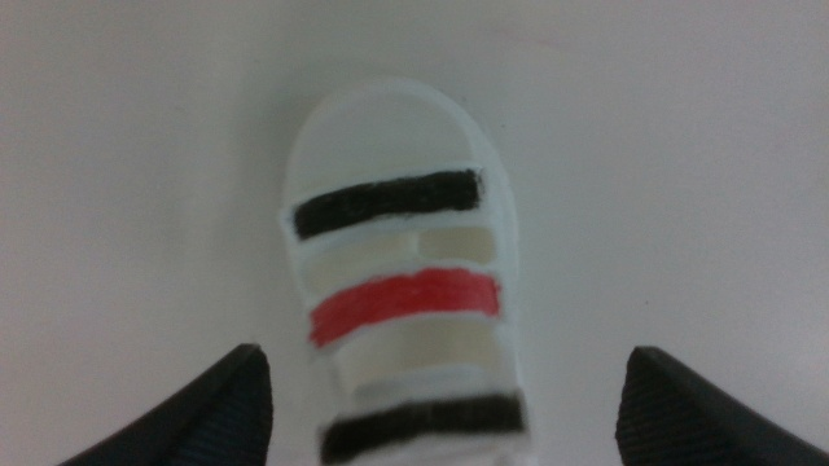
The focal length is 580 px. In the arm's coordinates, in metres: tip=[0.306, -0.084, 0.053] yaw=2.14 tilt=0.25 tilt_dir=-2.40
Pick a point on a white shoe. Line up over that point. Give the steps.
White shoe: at (398, 280)
Going straight down, the gripper lands at: (442, 393)
Error right in the image ≈ -0.009 m
Error up in the image ≈ 0.023 m
Image right, in the arm's axes = (cos(yaw), sin(yaw)) = (cos(2.14), sin(2.14)) = (-0.539, 0.842)
Image up, in the arm's axes = (-sin(yaw), cos(yaw)) = (-0.842, -0.539)
Move = error right × image right + error up × image up = -0.009 × (-0.539, 0.842) + 0.023 × (-0.842, -0.539) = (-0.015, -0.020) m
Target = tip + move = (0.306, -0.084) + (-0.015, -0.020) = (0.291, -0.104) m
Length of the move = √((-0.015)² + (-0.020)²) = 0.025 m
Lined up before the move (within 0.02 m)? 0.025 ≥ 0.02, so no
